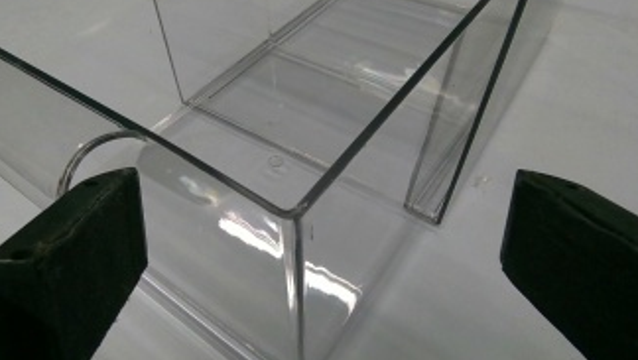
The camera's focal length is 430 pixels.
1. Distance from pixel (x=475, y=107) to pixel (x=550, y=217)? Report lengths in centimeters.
That's roughly 6.3 centimeters.
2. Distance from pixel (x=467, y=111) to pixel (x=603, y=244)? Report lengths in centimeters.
That's roughly 7.1 centimeters.
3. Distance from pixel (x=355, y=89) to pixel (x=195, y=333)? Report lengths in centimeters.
That's roughly 16.0 centimeters.
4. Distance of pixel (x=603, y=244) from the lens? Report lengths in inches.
The depth is 2.9 inches.
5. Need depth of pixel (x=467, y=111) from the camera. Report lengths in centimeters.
I'd estimate 13.7 centimeters.
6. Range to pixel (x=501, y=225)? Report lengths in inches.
It's 7.6 inches away.
